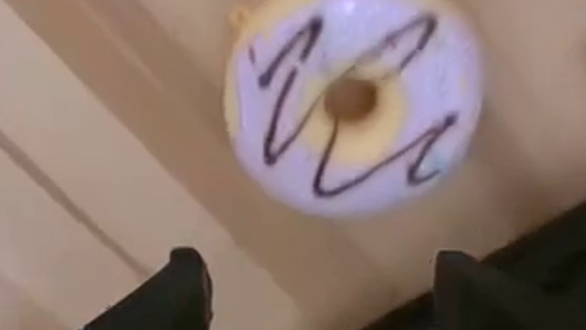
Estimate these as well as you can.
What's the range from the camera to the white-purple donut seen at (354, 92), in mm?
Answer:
209
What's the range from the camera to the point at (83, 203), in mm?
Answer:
248
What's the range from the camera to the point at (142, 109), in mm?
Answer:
229
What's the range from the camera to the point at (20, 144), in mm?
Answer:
234
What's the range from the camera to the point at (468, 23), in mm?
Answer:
216
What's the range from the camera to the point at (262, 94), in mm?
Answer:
198
